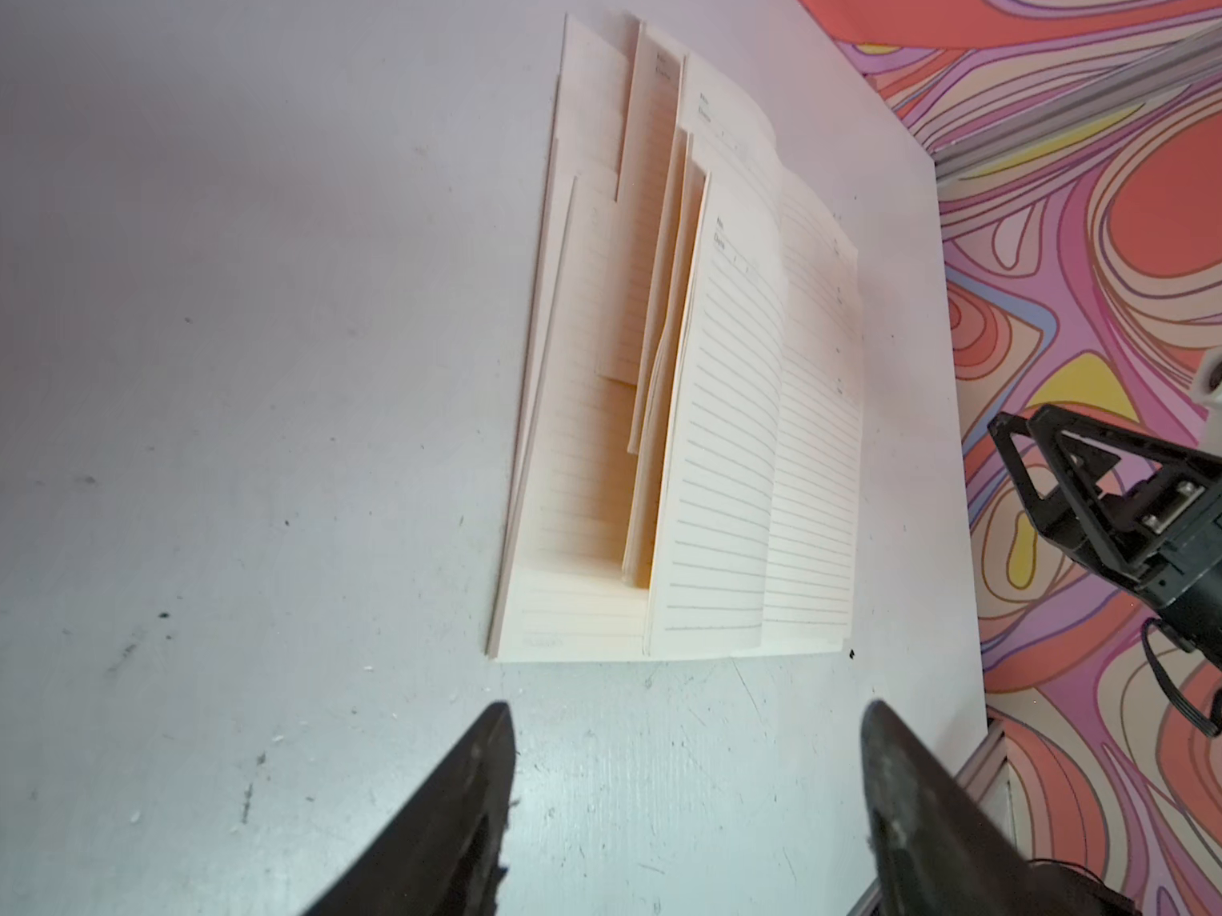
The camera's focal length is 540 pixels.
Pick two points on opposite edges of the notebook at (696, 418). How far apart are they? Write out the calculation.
Real size ≈ 29.4 cm
Opposite edges: (667, 658), (737, 87)
Apparent size = √((737 − 667)² + (658 − 87)²) = 575 px
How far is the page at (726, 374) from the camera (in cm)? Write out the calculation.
Real size ≈ 24.0 cm
Opposite edges: (702, 656), (743, 181)
Apparent size = √((743 − 702)² + (656 − 181)²) = 477 px
Depth = focal length × real size ÷ apparent size = 540 × 24.0 ÷ 477 = 27.2 cm
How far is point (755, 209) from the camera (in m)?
0.307
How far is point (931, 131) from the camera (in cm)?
73.3
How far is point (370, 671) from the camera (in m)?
0.186
